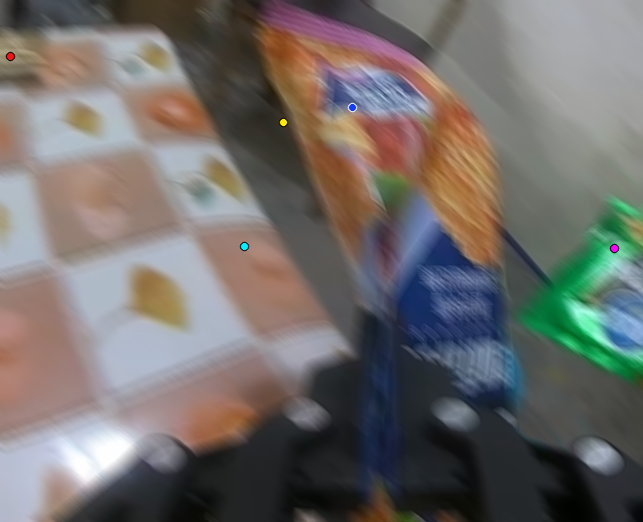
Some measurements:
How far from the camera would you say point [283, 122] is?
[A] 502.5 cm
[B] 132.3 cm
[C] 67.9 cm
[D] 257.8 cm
B
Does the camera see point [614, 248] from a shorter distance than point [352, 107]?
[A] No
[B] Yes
A
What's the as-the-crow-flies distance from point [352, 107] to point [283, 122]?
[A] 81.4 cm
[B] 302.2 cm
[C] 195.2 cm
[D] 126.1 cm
D
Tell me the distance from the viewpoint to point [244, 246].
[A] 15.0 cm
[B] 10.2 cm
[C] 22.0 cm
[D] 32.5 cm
D
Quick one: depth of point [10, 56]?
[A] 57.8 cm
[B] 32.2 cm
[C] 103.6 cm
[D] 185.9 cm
B
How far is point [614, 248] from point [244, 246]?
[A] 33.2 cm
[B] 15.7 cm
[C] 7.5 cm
A
